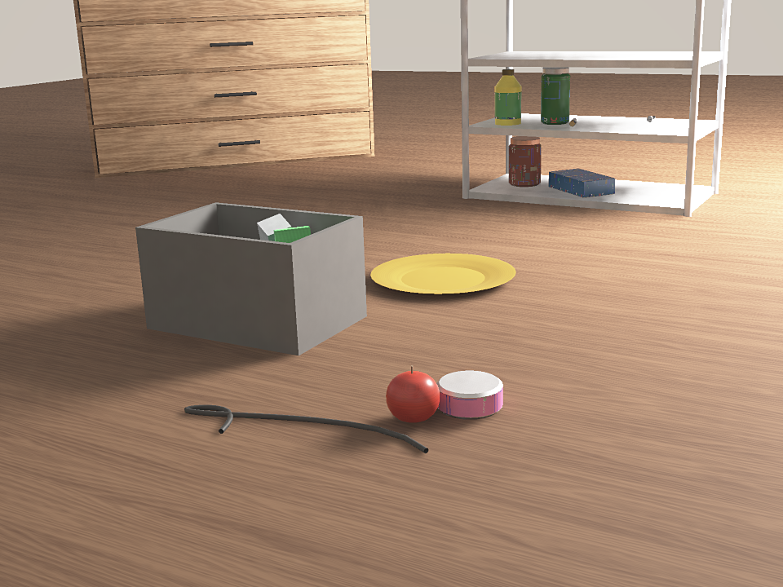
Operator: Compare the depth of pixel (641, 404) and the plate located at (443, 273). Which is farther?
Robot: The plate located at (443, 273)
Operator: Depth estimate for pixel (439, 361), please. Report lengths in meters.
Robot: 1.42 m
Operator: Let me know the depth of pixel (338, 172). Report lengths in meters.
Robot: 2.92 m
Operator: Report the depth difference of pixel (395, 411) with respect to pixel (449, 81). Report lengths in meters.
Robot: -4.45 m
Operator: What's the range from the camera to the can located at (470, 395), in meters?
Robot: 1.21 m
